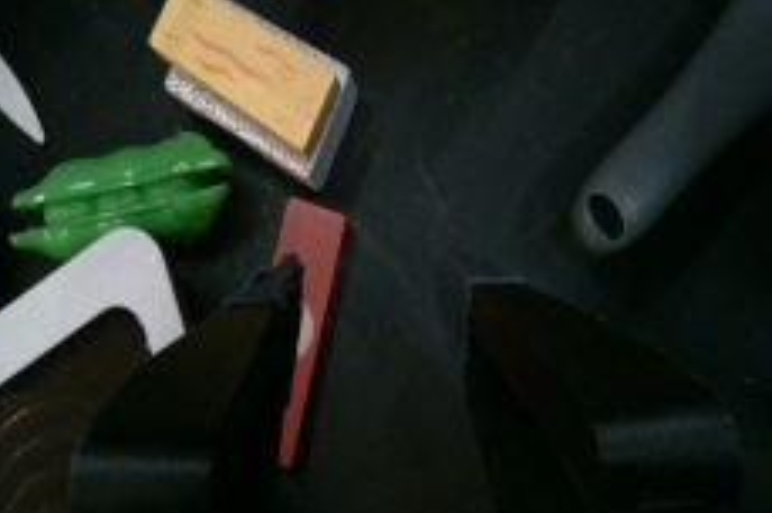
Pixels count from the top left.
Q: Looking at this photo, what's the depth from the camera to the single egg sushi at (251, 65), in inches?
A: approximately 7.9 inches
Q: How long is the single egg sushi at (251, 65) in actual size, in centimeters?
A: approximately 8.2 centimeters
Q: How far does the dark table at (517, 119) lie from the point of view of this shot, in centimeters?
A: approximately 20.5 centimeters
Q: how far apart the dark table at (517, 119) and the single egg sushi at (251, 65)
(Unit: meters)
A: approximately 0.103 meters
